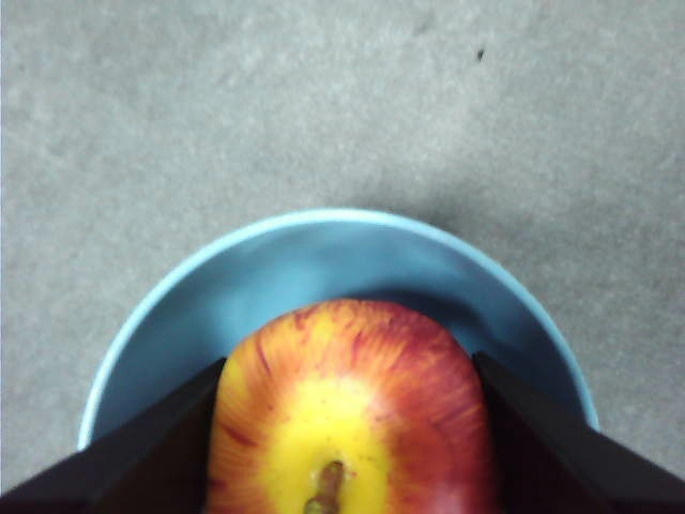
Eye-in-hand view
I need to move sideways to line up with the blue bowl located at column 279, row 265, and the move is two centimetres to the left.
Straight-line range from the fingertips to the apple located at column 350, row 407: three centimetres.
To bring the jaws onto the blue bowl located at column 279, row 265 vertically in the wrist view, the gripper should travel two centimetres up.
